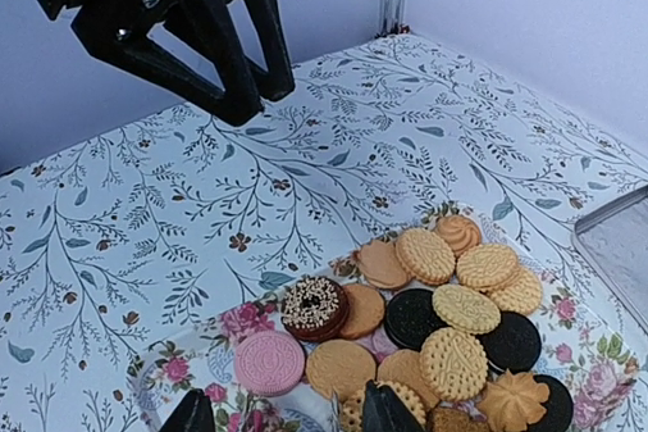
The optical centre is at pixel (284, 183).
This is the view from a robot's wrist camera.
Q: Assuming the axes x right, y up, z forward, what is the location of the pink cookie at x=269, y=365 in inches relative to the camera?
A: (-0.3, -4.4, 9.9)
